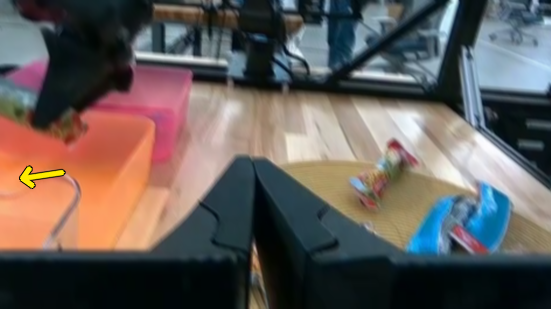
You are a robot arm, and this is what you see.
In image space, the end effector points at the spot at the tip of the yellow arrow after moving down.
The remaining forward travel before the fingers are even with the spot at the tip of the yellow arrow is 26 centimeters.
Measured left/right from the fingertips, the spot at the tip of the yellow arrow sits 23 centimeters left.
